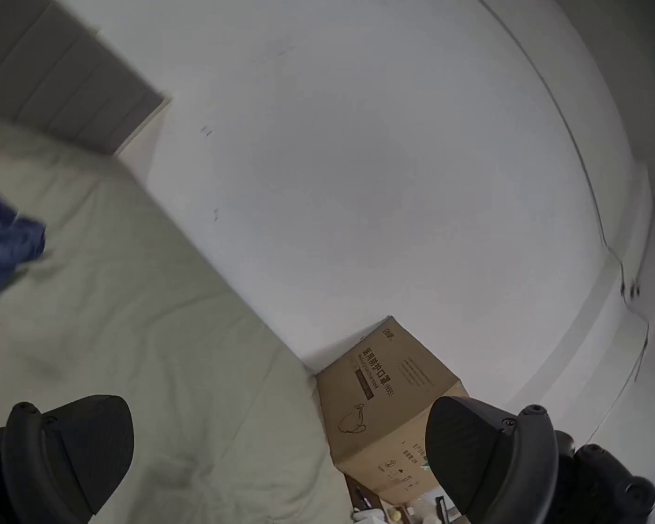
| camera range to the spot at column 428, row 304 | 137 centimeters |
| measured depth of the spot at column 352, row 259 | 126 centimeters |
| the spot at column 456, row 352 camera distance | 147 centimeters |
